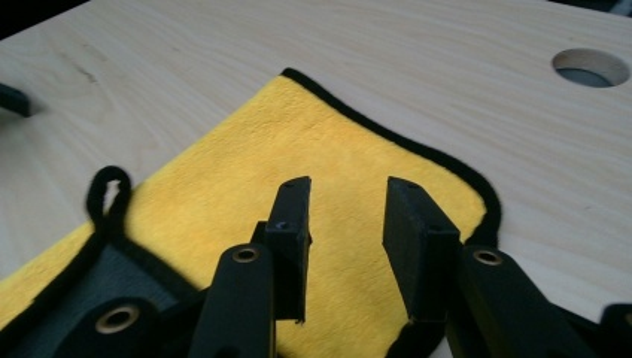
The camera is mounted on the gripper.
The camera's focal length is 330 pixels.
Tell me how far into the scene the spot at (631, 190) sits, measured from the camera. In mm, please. It's 181mm away.
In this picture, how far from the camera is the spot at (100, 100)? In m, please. It's roughly 0.30m from the lens.
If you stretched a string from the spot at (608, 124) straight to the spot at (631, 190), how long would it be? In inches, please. 2in
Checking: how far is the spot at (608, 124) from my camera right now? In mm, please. 210mm, roughly.
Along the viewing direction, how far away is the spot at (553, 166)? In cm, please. The depth is 20cm.
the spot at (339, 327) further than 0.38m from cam nope
